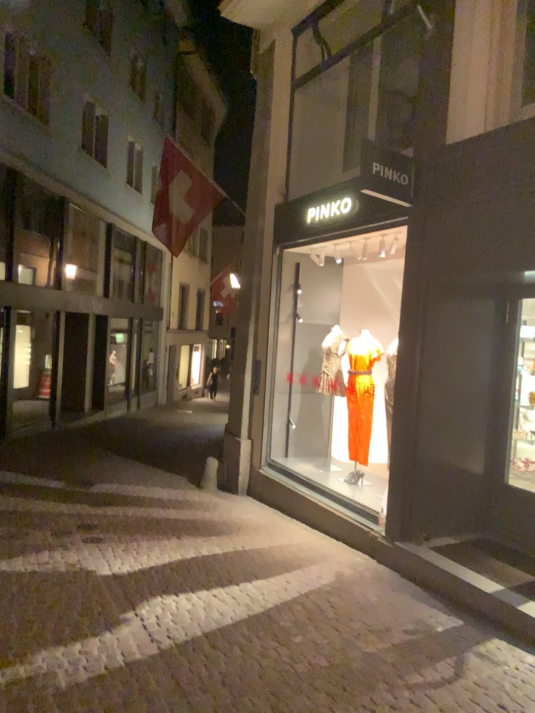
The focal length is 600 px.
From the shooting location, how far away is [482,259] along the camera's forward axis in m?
4.47

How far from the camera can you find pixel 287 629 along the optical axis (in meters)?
3.85

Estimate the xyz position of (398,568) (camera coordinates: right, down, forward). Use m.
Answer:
(1.10, 1.82, 4.94)

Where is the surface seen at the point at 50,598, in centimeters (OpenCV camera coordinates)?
(-154, 178, 423)

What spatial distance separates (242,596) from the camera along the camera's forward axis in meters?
4.36

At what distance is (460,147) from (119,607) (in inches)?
167

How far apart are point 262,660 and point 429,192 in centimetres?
371

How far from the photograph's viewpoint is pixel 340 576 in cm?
477

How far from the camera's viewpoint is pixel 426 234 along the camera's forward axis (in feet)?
16.3

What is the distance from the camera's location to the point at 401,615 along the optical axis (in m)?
4.09

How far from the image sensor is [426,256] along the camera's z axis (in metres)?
4.97

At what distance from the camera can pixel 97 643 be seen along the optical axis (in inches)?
142

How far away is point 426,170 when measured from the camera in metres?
4.98

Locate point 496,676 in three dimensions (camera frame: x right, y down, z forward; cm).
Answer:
(127, 182, 330)
